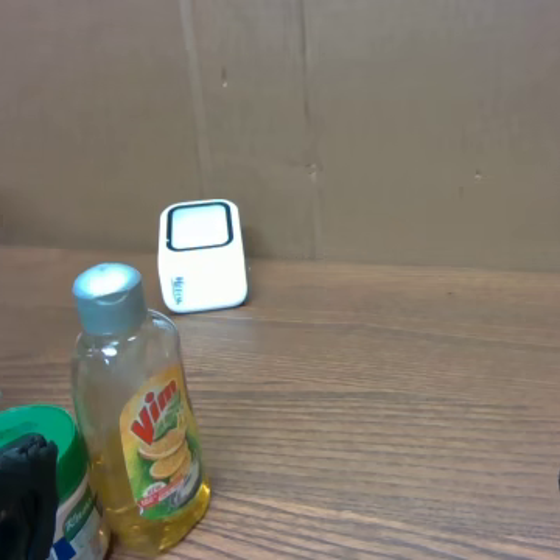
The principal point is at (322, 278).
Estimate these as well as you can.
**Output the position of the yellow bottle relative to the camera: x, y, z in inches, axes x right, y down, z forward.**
[-3.6, 2.7, 9.8]

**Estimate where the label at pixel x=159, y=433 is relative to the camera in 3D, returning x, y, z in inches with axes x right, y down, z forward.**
[-3.3, 3.2, 10.3]

